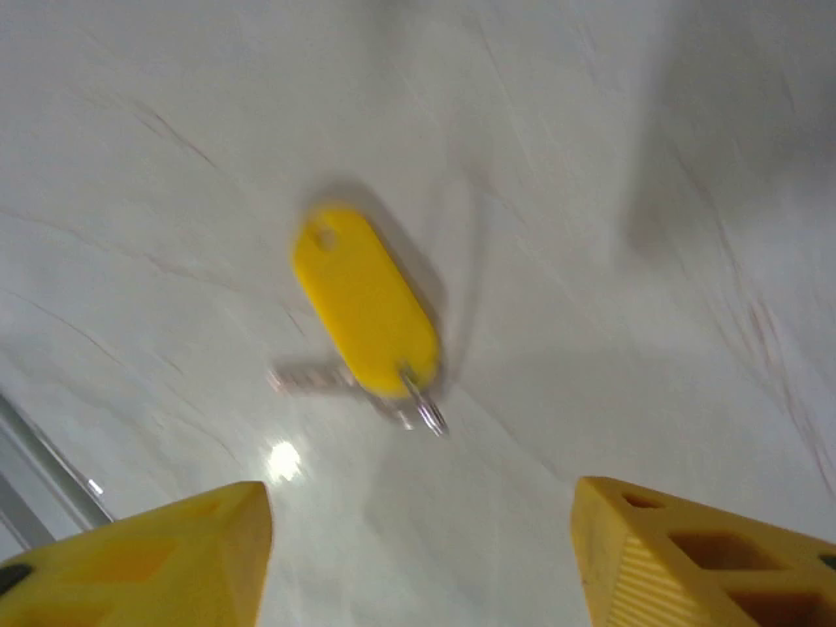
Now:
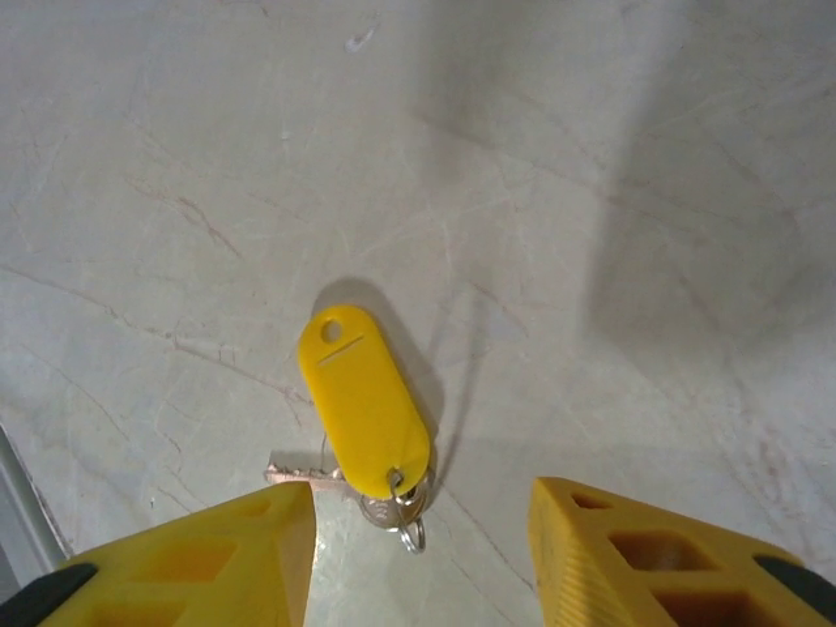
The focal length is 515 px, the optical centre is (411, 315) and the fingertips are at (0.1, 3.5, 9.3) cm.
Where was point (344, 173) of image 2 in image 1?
[319, 64]
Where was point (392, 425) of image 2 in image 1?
[398, 325]
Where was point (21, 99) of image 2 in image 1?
out of view
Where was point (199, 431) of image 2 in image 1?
[198, 351]
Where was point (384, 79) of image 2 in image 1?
out of view
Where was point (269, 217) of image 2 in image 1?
[243, 122]
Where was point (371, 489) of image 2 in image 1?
[385, 388]
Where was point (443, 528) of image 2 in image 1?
[457, 420]
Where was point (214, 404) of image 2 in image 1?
[210, 323]
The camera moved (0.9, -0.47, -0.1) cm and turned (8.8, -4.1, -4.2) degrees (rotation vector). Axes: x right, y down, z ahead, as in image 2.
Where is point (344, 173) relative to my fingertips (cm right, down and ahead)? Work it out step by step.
Match in image 1: (319, 64)
Lens distortion: small
With the camera's turn undone = (319, 64) rotated by (-8.8, 4.1, 4.2) degrees = (375, 153)
Shift in x = 375 - 344 = 31 px
Pixels from centre = 375 - 411 = -36 px
Depth = (focal length * move right - pixels from centre * move ahead) / shift = (515 * 0.9 - (-36) * (-0.1)) / 31 = (463.5 - 3.6) / 31 = 459.9 / 31 = 14.8 cm
Right of the camera = (x - centre x) * depth / focal length = (344 - 411) * 14.8 / 515 = -1.9 cm
Down from the camera = (y - centre y) * depth / focal length = (173 - 315) * 14.8 / 515 = -4.1 cm
From the fingertips = (right, down, depth) - fingertips = (-1.9, -4.1, 14.8) - (0.1, 3.5, 9.3) = (-2.0, -7.6, 5.5) cm
Between the fingers? no
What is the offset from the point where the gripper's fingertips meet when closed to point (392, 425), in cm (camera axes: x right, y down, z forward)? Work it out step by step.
Match in image 1: (398, 325)
Lens distortion: small
With the camera's turn undone = (398, 325) rotated by (-8.8, 4.1, 4.2) degrees = (431, 405)
Shift in x = 431 - 392 = 39 px
Pixels from centre = 431 - 411 = 20 px
Depth = (focal length * move right - pixels from centre * move ahead) / shift = (515 * 0.9 - 20 * (-0.1)) / 39 = (463.5 - (-2)) / 39 = 465.5 / 39 = 11.9 cm
Right of the camera = (x - centre x) * depth / focal length = (392 - 411) * 11.9 / 515 = -0.4 cm
Down from the camera = (y - centre y) * depth / focal length = (425 - 315) * 11.9 / 515 = 2.5 cm
From the fingertips = (right, down, depth) - fingertips = (-0.4, 2.5, 11.9) - (0.1, 3.5, 9.3) = (-0.5, -1.0, 2.6) cm
Between the fingers? no
